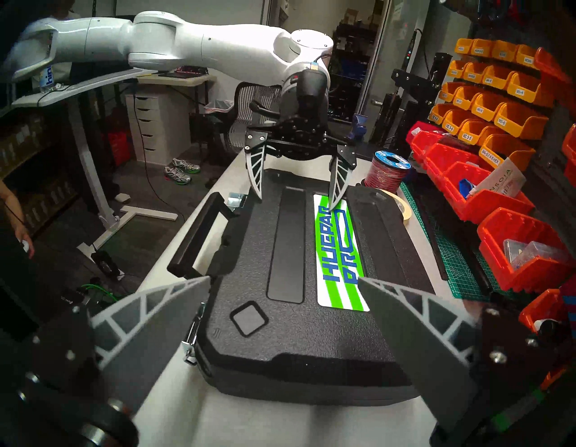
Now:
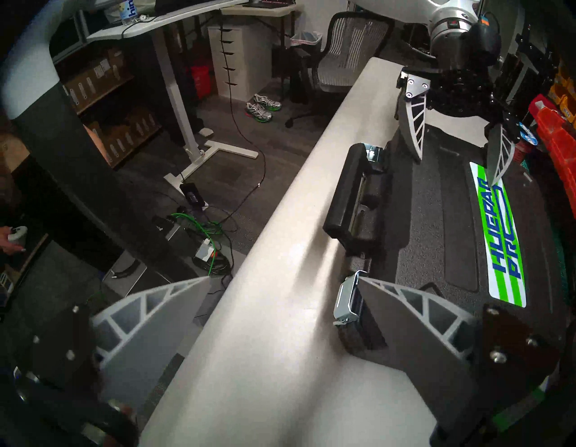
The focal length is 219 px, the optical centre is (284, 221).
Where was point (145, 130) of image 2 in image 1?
[60, 198]
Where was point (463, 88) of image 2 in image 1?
[300, 134]
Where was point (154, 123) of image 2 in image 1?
[69, 190]
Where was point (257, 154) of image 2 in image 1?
[176, 216]
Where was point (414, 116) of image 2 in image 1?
[253, 164]
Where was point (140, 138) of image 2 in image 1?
[54, 206]
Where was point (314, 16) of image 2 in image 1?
[227, 86]
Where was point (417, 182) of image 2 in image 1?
[255, 218]
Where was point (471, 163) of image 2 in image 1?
[315, 195]
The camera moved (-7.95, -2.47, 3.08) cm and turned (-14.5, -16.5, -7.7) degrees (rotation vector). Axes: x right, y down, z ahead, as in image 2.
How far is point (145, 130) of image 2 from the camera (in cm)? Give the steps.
Same point in image 1: (60, 198)
Lens distortion: too large to triangulate
Depth ~ 167.0 cm
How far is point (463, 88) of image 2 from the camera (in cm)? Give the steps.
Same point in image 1: (300, 134)
Lens distortion: too large to triangulate
Depth ~ 19.5 cm
